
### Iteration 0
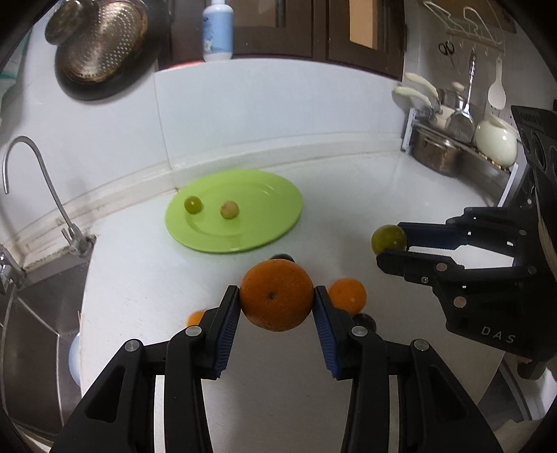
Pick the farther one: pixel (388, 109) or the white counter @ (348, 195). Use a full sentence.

Of pixel (388, 109) and the white counter @ (348, 195), the camera is farther from pixel (388, 109).

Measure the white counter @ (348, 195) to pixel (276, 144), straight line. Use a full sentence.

The estimated distance from pixel (276, 144) to the white counter @ (348, 195) is 200 millimeters.


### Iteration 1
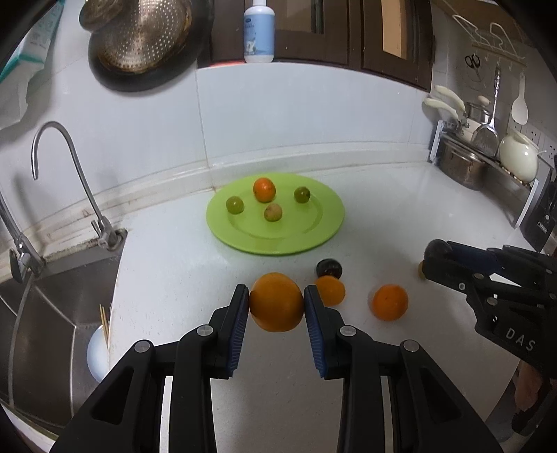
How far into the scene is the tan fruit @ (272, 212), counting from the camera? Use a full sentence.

Along the camera's viewing axis, the tan fruit @ (272, 212) is 317 millimeters out.

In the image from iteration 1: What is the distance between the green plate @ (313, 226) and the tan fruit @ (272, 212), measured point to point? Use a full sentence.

The distance of the green plate @ (313, 226) from the tan fruit @ (272, 212) is about 64 millimeters.

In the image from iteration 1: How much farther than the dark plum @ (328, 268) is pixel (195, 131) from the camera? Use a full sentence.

Compared with the dark plum @ (328, 268), pixel (195, 131) is farther from the lens by 115 millimeters.

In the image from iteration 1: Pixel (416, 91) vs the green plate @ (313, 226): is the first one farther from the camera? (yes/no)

Yes

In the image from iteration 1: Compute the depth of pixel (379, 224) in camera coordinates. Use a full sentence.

The distance between the lens and pixel (379, 224) is 328 millimeters.

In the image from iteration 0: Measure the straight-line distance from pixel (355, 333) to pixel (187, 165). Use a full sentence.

The direct distance between pixel (355, 333) and pixel (187, 165) works out to 419 millimeters.

